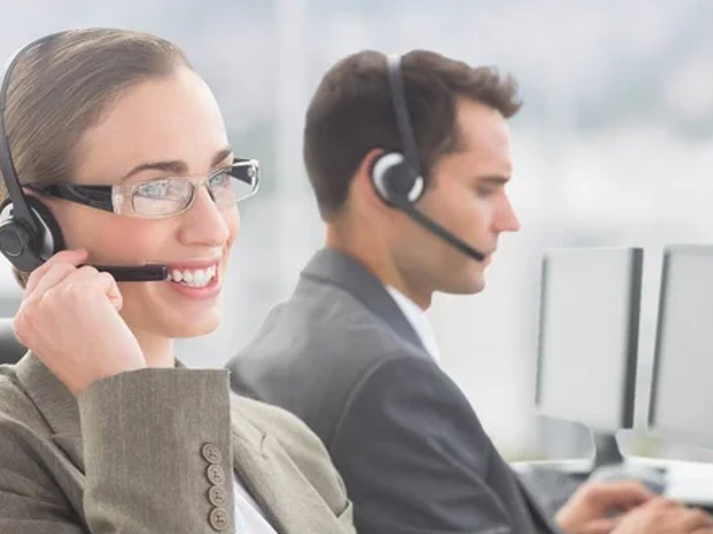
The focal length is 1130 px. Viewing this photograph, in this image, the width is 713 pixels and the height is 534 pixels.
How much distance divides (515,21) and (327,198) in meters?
4.50

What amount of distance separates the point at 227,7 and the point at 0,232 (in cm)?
538

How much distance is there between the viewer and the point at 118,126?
3.54 ft

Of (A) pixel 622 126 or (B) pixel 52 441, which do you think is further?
(A) pixel 622 126

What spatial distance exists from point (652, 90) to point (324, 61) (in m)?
1.84

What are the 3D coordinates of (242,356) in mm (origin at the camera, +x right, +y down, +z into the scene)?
(-179, 140, 1765)

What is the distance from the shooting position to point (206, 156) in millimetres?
1117

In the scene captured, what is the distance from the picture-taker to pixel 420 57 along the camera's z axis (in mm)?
1788

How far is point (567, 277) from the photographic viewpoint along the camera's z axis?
222 cm

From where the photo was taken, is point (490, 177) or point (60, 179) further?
point (490, 177)

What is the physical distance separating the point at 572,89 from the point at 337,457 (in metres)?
4.80

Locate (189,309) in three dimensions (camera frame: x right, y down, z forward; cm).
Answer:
(-17, 4, 112)

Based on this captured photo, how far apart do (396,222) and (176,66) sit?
71 centimetres

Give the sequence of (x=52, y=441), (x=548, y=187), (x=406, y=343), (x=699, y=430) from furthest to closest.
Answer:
(x=548, y=187) → (x=699, y=430) → (x=406, y=343) → (x=52, y=441)

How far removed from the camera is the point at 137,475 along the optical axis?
3.12 ft

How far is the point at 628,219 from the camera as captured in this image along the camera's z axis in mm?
6358

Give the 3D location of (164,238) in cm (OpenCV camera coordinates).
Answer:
(-19, -3, 111)

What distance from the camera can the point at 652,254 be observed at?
2.11 meters

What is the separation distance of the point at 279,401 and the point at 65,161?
663 mm

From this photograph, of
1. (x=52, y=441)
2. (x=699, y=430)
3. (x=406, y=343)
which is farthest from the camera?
(x=699, y=430)

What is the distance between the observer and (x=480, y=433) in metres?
1.59

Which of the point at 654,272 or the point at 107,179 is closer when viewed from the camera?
the point at 107,179

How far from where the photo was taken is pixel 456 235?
1.81m
